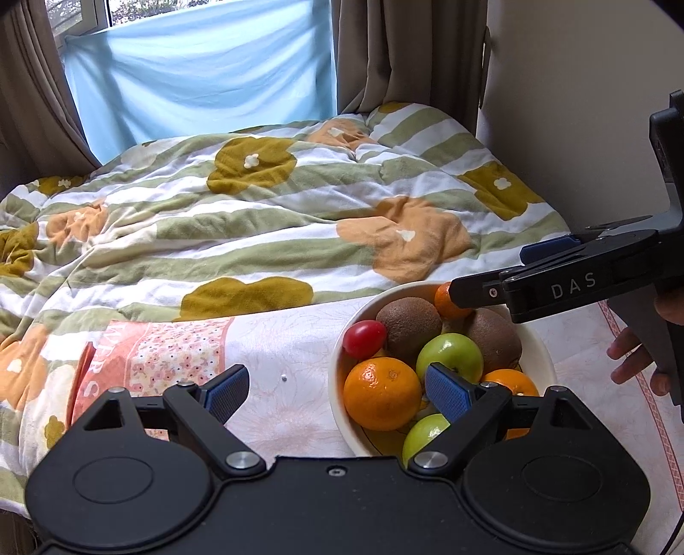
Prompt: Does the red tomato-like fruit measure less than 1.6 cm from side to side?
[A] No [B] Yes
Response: [A]

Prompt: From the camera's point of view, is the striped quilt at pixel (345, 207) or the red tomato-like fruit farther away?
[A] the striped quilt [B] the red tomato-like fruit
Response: [A]

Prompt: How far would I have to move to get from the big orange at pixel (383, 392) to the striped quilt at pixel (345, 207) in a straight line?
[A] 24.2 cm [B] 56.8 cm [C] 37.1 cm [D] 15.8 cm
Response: [B]

